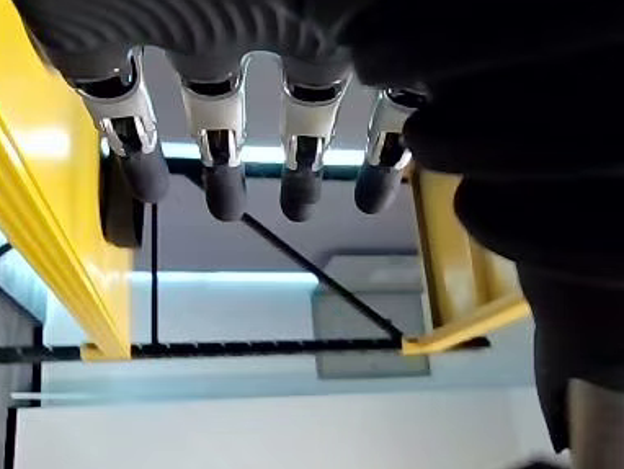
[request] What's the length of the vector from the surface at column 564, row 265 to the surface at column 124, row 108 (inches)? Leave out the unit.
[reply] 4.6
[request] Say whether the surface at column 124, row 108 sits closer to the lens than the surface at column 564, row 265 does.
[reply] no
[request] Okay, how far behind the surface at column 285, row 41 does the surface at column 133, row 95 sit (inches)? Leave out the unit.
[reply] 2.0
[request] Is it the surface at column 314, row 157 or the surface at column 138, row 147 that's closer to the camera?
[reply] surface at column 138, row 147
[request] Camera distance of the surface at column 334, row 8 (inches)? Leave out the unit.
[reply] 2.7
